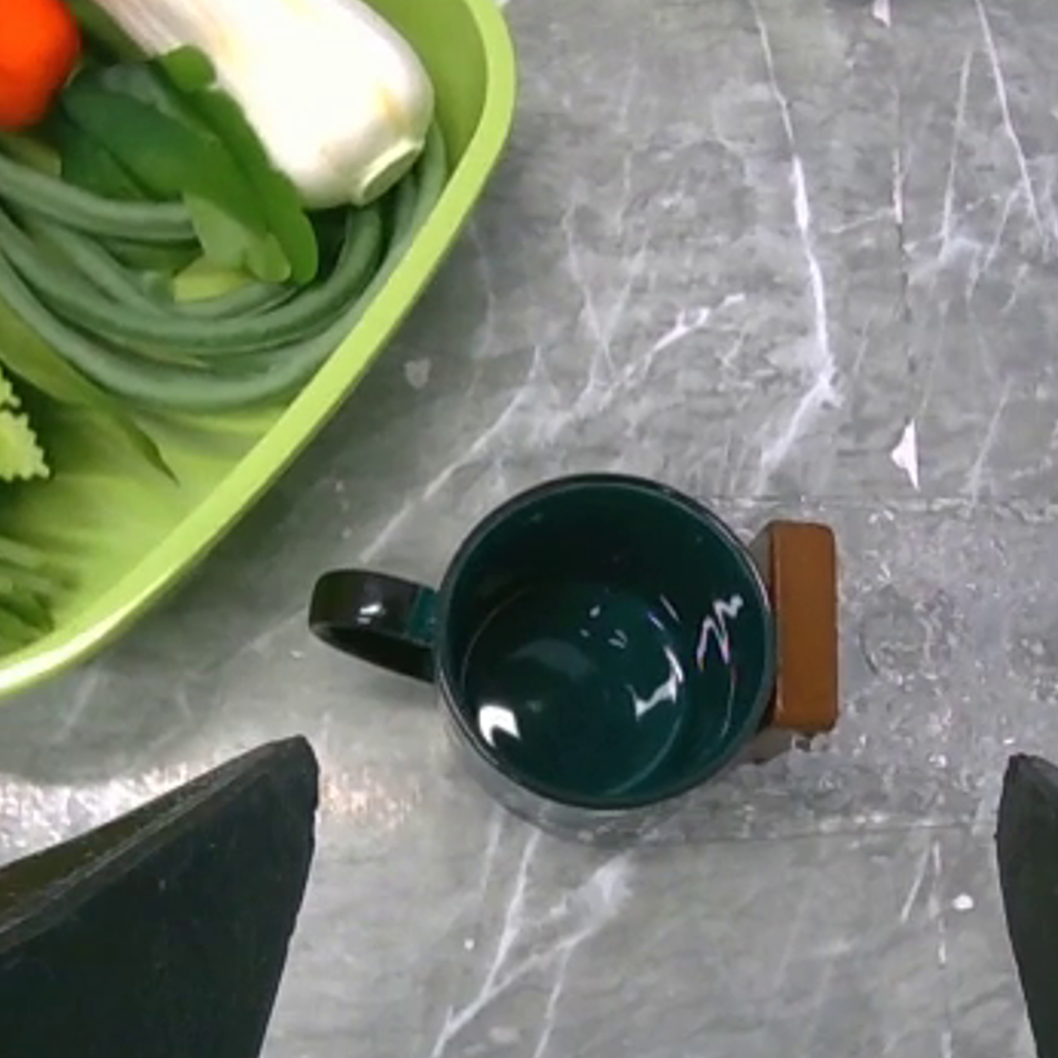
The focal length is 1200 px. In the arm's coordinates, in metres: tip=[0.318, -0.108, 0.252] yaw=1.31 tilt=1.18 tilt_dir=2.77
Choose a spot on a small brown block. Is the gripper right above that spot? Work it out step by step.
Small brown block: pixel (799, 631)
Spot straight below the gripper: (490, 899)
Offset right in the picture ≈ 0.072 m
Offset up in the picture ≈ 0.069 m
Picture right, in the arm's axes = (cos(yaw), sin(yaw)) = (cos(1.31), sin(1.31)) = (0.258, 0.966)
Picture up, in the arm's axes = (-sin(yaw), cos(yaw)) = (-0.966, 0.258)
Move = offset right × picture right + offset up × picture up = 0.072 × (0.258, 0.966) + 0.069 × (-0.966, 0.258) = (-0.048, 0.087) m
Goal = tip + move = (0.318, -0.108) + (-0.048, 0.087) = (0.270, -0.021) m
Distance to move = √((-0.048)² + 0.087²) = 0.099 m
Lined up (within 0.02 m)? 0.099 ≥ 0.02, so no
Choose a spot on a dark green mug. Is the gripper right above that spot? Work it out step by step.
Dark green mug: pixel (600, 643)
Spot straight below the gripper: (490, 899)
Offset right in the picture ≈ 0.028 m
Offset up in the picture ≈ 0.081 m
Picture right, in the arm's axes = (cos(yaw), sin(yaw)) = (cos(1.31), sin(1.31)) = (0.258, 0.966)
Picture up, in the arm's axes = (-sin(yaw), cos(yaw)) = (-0.966, 0.258)
Move = offset right × picture right + offset up × picture up = 0.028 × (0.258, 0.966) + 0.081 × (-0.966, 0.258) = (-0.071, 0.048) m
Goal = tip + move = (0.318, -0.108) + (-0.071, 0.048) = (0.247, -0.060) m
Distance to move = √((-0.071)² + 0.048²) = 0.086 m
Lined up (within 0.02 m)? 0.086 ≥ 0.02, so no
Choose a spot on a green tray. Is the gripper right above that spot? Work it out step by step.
Green tray: pixel (466, 62)
Spot straight below the gripper: (490, 899)
Offset right in the picture ≈ -0.030 m
Offset up in the picture ≈ 0.243 m
Picture right, in the arm's axes = (cos(yaw), sin(yaw)) = (cos(1.31), sin(1.31)) = (0.258, 0.966)
Picture up, in the arm's axes = (-sin(yaw), cos(yaw)) = (-0.966, 0.258)
Move = offset right × picture right + offset up × picture up = -0.030 × (0.258, 0.966) + 0.243 × (-0.966, 0.258) = (-0.242, 0.034) m
Goal = tip + move = (0.318, -0.108) + (-0.242, 0.034) = (0.076, -0.074) m
Distance to move = √((-0.242)² + 0.034²) = 0.244 m
Lined up (within 0.02 m)? 0.244 ≥ 0.02, so no
